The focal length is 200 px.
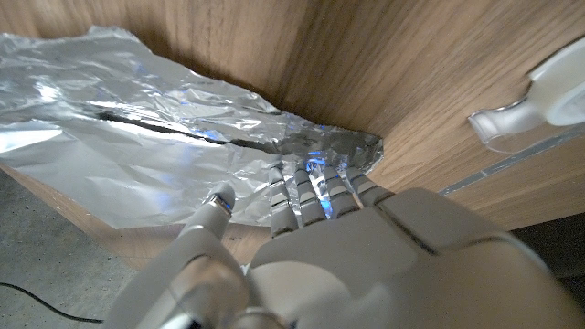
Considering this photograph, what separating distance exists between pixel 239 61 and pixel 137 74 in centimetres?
5.6

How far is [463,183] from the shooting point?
234 mm

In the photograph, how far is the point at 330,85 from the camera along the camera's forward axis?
0.135 metres

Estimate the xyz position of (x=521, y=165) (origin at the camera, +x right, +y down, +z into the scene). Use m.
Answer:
(0.237, -0.004, 0.207)

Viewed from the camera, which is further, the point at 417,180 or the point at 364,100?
the point at 417,180

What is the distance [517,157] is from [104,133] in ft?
1.158

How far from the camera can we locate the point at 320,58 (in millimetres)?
121

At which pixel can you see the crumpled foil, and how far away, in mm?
(137, 137), 145 mm

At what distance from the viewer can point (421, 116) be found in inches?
6.18

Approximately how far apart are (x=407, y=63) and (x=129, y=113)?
17.6 cm

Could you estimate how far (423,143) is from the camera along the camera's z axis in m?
0.182

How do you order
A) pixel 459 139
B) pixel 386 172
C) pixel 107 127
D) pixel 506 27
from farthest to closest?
1. pixel 386 172
2. pixel 459 139
3. pixel 107 127
4. pixel 506 27

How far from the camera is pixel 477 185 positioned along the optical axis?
23.7cm

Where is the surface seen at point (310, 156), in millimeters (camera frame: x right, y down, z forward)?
(17, -10, 158)

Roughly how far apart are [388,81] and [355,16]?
0.047 meters

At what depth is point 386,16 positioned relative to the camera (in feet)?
0.342

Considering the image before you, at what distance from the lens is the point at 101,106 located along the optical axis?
4.90 inches

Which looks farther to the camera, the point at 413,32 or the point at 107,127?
the point at 107,127
